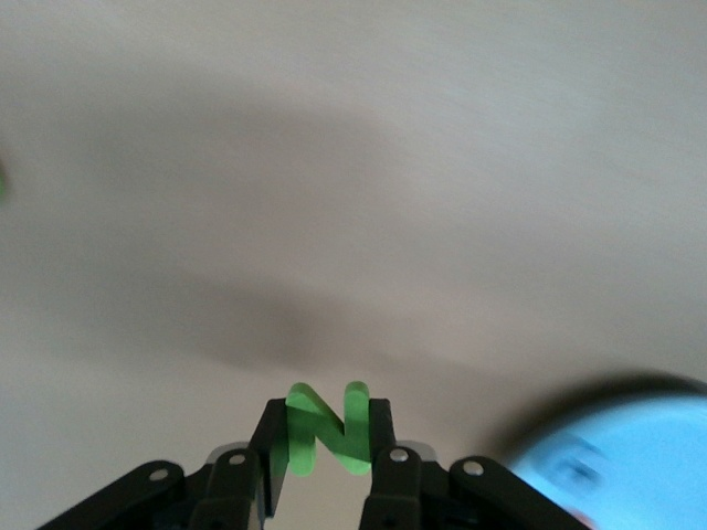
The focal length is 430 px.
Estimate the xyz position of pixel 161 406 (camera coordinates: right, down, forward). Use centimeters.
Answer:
(-10.3, 7.4, 22.5)

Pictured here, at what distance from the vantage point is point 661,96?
18.1 centimetres

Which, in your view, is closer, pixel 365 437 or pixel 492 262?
pixel 365 437

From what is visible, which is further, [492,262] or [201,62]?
[492,262]

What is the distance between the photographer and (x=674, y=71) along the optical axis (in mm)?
177

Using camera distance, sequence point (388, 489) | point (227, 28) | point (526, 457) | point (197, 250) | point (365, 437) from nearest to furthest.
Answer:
point (388, 489) → point (365, 437) → point (227, 28) → point (197, 250) → point (526, 457)

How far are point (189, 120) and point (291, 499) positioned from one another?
21.2 cm

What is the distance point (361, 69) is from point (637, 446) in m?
0.245

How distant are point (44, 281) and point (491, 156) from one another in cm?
21.5

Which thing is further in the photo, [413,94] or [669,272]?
[669,272]

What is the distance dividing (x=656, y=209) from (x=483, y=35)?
11.3 cm

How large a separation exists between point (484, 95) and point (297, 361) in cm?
15.2

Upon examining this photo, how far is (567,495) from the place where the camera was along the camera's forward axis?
24.3cm

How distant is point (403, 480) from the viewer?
0.105 m

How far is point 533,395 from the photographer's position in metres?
0.227

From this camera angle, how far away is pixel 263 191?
0.622 feet

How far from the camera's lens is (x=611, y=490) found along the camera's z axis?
0.802 ft

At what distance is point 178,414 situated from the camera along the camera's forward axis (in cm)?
22.6

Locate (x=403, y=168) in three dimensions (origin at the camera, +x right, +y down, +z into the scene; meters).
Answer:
(0.021, -0.043, 0.188)

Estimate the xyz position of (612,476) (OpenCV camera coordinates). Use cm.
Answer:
(14.6, 12.0, 24.1)

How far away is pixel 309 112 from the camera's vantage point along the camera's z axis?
7.06 inches

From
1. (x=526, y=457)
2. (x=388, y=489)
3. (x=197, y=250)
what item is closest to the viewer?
(x=388, y=489)

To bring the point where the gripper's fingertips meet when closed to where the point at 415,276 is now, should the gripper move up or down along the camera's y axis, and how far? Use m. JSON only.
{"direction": "up", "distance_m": 0.055}

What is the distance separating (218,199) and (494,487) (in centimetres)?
15.4

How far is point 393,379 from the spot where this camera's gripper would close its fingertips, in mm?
66

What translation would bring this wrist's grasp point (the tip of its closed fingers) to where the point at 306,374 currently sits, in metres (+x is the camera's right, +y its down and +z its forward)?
(-0.015, -0.004, 0.057)

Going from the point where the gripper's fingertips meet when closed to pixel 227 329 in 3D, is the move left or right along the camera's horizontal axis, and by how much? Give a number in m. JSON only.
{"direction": "left", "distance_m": 0.053}
